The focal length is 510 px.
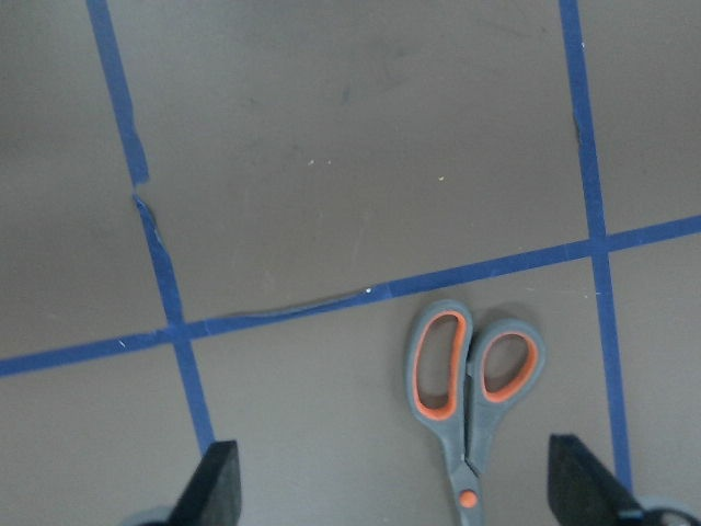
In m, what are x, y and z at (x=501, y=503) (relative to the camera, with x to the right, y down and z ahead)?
(0.090, 0.144, 0.307)

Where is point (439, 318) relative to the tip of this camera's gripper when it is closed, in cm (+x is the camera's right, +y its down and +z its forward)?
(3.7, -2.8, 12.7)

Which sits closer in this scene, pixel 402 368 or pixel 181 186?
pixel 181 186

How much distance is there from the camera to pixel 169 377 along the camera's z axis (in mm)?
284

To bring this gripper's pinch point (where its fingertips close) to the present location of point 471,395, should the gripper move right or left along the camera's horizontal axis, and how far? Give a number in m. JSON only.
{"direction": "right", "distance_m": 0.056}

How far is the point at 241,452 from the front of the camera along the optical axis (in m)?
0.293

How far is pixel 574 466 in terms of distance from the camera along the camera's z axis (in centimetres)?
12.8

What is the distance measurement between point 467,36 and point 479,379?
18.6cm

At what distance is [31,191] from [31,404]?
11.8 centimetres

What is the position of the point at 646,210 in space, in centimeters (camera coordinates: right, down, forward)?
(16.6, -3.0, 28.6)

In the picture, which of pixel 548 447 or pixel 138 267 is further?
pixel 548 447

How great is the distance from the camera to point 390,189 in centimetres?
27.6

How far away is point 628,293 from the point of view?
29.2 centimetres

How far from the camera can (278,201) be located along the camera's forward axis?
0.897 feet

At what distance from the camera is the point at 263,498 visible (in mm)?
298

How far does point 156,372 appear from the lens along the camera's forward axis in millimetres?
283

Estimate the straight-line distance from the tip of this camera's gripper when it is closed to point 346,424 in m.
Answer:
0.139

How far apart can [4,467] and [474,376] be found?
0.888ft

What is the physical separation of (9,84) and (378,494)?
30.0cm

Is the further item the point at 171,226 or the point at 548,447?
the point at 548,447

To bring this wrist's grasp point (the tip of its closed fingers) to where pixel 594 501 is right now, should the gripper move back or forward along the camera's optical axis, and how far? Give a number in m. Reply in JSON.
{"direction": "back", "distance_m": 0.043}

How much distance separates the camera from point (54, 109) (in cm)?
26.0

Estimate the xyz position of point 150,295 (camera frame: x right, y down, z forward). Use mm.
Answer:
(-109, 17, 277)

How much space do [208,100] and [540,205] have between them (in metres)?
0.187

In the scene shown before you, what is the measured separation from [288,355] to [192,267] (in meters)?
0.072
